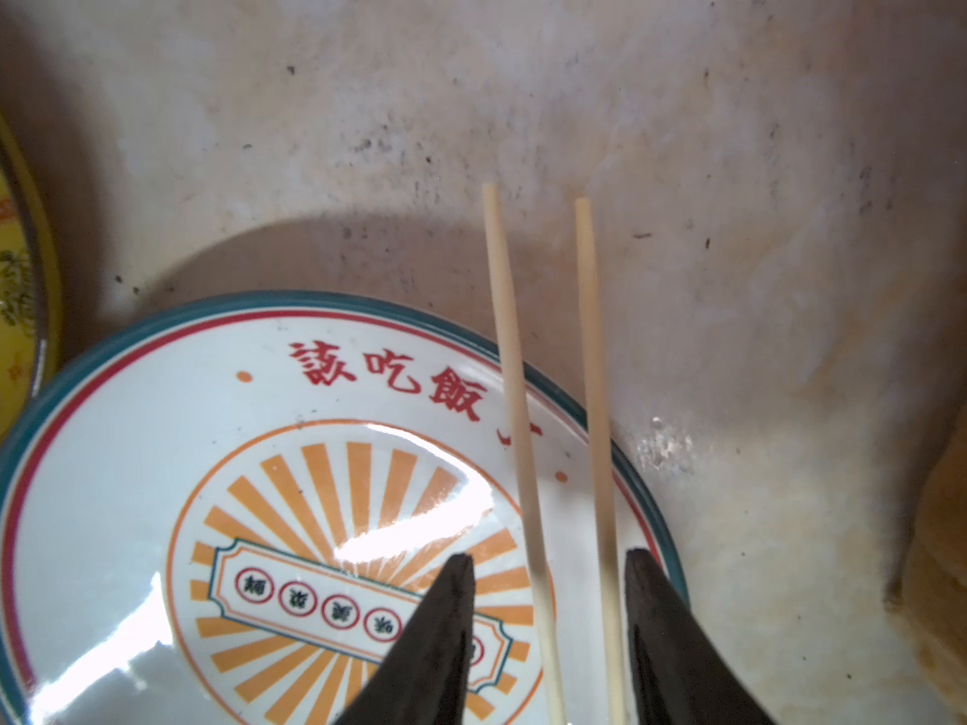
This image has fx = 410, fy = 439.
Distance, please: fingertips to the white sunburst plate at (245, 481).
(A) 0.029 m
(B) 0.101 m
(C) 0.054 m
(B)
